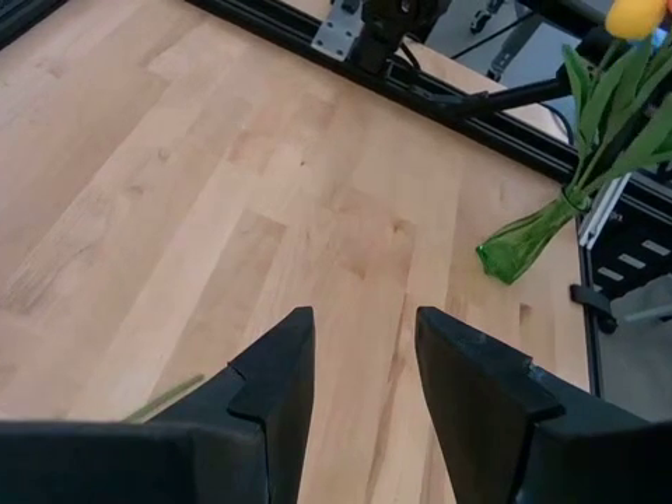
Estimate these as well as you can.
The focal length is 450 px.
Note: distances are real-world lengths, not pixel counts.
Query: How much is the distance from pixel x=223, y=143 to pixel x=506, y=329? Use a full sentence.
Result: The direct distance between pixel x=223, y=143 and pixel x=506, y=329 works out to 14.8 inches.
Query: How far does the camera sit from pixel x=223, y=143? Use a full sentence.
Result: Pixel x=223, y=143 has a depth from the camera of 19.8 inches.
Query: From where this photo was taken, how far away is pixel x=506, y=329? Use a full sentence.
Result: The camera sees pixel x=506, y=329 at a depth of 19.9 inches.
Query: What's the z-distance of pixel x=44, y=273 from the camera? Use a full sentence.
Result: In this image, the depth of pixel x=44, y=273 is roughly 14.3 inches.
